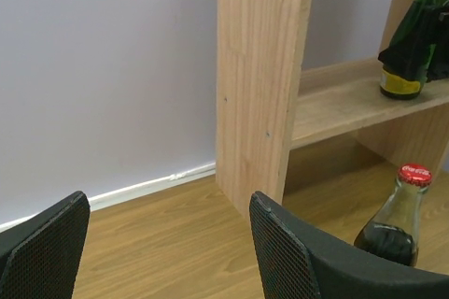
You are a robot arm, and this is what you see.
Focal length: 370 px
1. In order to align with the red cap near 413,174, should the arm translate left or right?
right
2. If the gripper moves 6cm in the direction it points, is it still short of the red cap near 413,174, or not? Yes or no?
Yes
